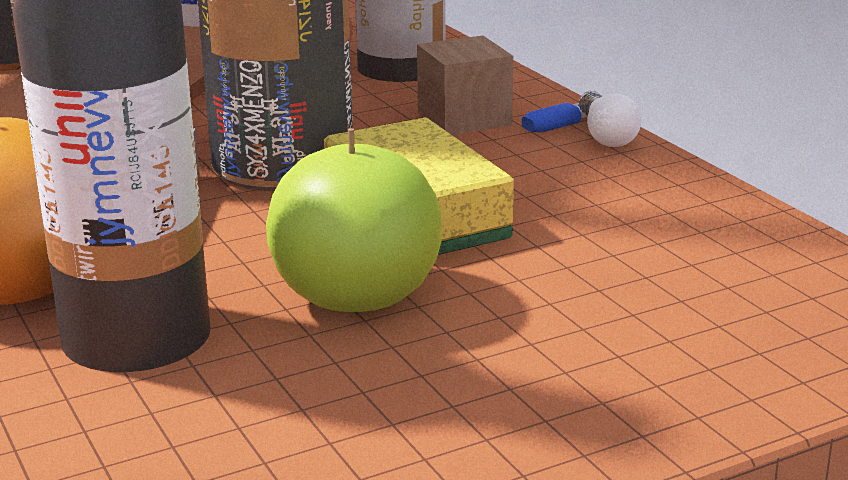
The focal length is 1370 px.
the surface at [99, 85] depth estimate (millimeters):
480
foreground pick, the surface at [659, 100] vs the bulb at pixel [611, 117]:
bulb at pixel [611, 117]
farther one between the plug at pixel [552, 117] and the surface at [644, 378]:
plug at pixel [552, 117]
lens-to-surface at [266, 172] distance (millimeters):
678
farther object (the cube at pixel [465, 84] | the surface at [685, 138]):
surface at [685, 138]
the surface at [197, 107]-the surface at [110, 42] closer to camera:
surface at [110, 42]
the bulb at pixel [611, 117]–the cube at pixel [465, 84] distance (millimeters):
83
